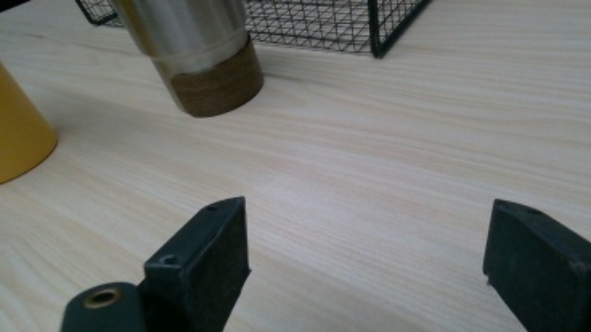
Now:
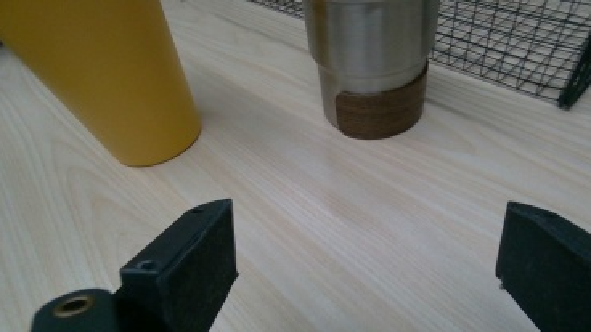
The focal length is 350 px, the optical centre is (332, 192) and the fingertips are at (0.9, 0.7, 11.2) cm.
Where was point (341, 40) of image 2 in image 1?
[156, 24]
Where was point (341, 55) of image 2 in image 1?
[162, 39]
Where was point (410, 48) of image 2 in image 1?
[221, 19]
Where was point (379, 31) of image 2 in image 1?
[186, 6]
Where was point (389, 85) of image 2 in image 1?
[216, 59]
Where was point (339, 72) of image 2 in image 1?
[167, 57]
